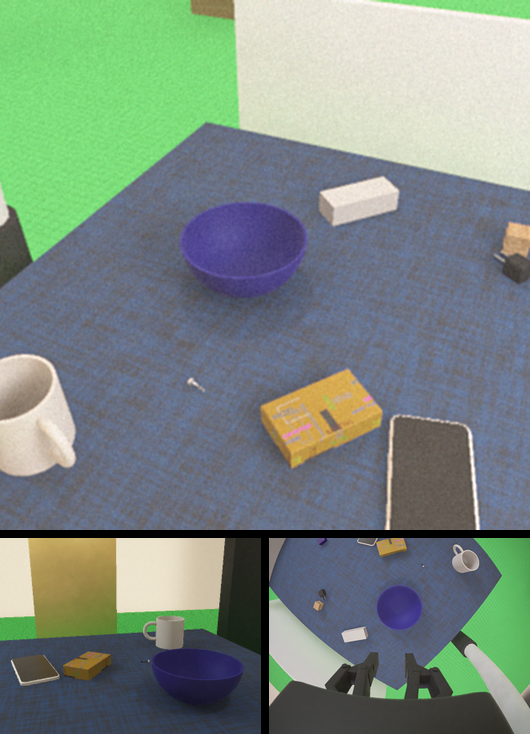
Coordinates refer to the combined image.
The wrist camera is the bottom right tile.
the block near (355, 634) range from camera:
0.444 m.
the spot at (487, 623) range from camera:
1.116 m.
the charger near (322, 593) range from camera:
0.384 m.
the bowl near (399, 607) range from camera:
0.429 m.
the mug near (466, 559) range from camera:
0.338 m.
